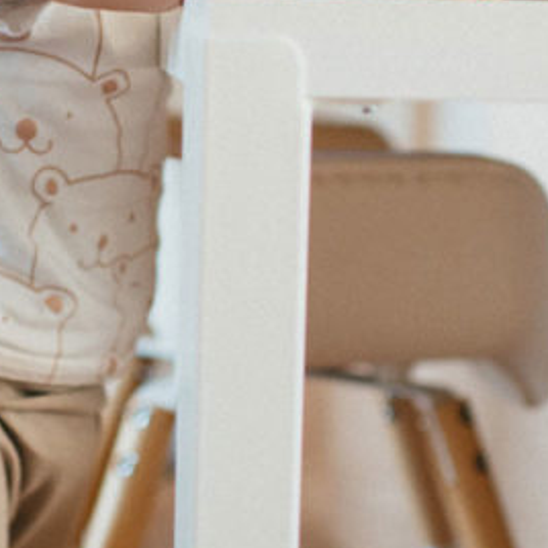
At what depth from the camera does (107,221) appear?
0.82 m

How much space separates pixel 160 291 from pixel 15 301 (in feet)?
0.94

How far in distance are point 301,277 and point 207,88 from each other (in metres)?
0.08

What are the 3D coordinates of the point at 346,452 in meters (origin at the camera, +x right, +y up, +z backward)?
(0.08, -0.19, -1.65)

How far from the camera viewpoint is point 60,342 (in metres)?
0.80

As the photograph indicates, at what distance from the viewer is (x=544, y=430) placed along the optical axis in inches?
57.0

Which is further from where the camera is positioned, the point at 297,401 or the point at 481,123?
the point at 481,123

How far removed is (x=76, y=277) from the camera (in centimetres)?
81

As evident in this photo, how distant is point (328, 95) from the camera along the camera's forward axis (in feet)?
1.80

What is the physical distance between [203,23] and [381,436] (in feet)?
3.61

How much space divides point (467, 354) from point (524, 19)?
502mm

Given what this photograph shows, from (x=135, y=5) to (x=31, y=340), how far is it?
236mm

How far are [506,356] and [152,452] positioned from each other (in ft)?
0.83

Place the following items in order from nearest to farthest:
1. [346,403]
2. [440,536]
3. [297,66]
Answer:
[297,66] < [440,536] < [346,403]

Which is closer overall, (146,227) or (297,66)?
(297,66)

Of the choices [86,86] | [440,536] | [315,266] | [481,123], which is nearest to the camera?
[86,86]

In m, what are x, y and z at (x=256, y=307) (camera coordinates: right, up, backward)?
(-0.01, -0.01, -0.56)

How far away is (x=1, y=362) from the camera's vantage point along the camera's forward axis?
30.9 inches

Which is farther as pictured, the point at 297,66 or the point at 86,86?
the point at 86,86

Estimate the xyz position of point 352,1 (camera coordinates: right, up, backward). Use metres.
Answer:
(0.03, 0.10, -0.54)

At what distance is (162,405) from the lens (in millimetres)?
1047

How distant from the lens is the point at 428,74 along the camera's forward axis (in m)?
0.55

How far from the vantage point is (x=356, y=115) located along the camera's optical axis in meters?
2.53
